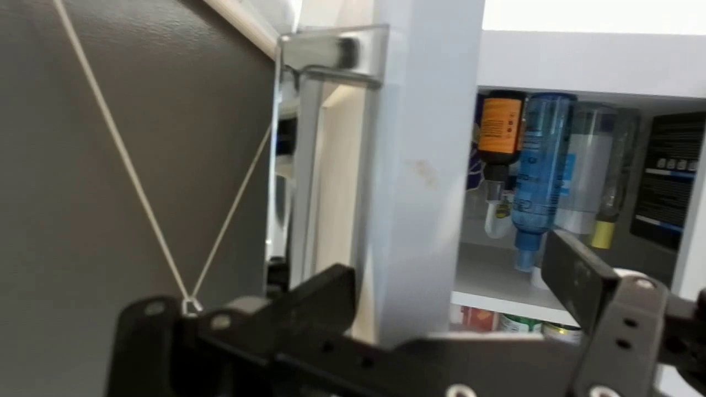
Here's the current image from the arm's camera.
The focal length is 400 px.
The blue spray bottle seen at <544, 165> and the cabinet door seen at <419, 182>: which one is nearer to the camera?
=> The cabinet door
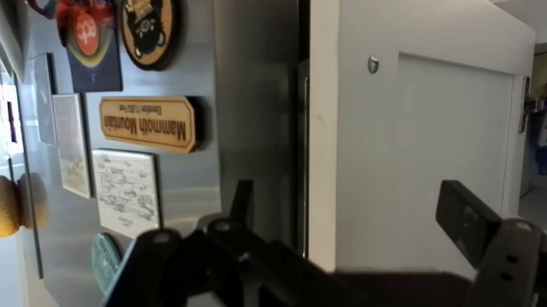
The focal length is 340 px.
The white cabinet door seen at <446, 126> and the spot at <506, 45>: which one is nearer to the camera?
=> The white cabinet door seen at <446, 126>
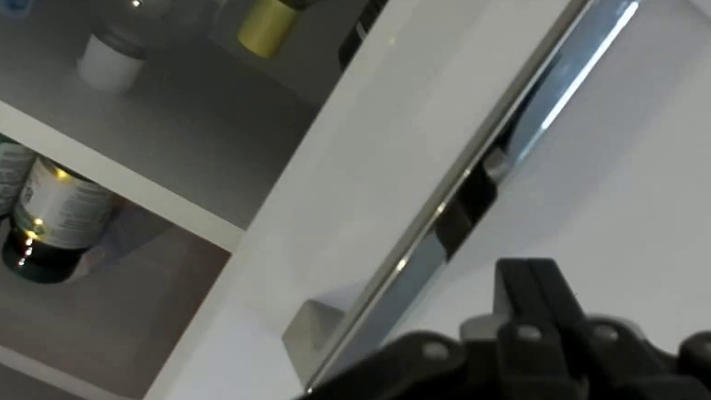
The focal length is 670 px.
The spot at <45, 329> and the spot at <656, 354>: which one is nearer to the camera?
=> The spot at <656, 354>
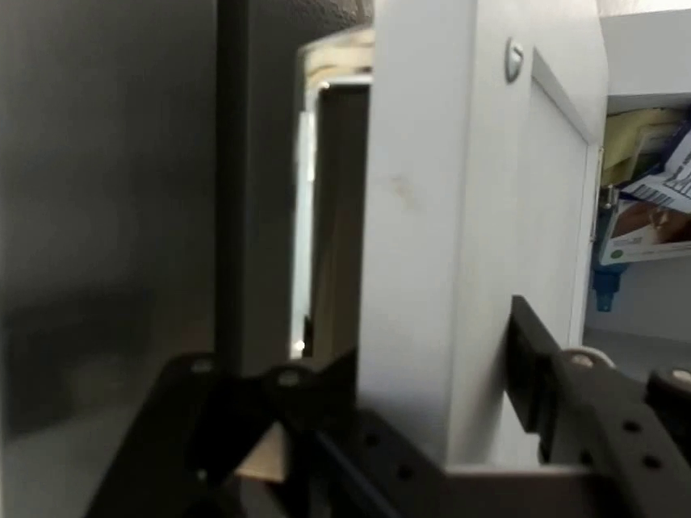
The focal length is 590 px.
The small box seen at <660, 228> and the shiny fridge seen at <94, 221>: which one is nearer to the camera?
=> The shiny fridge
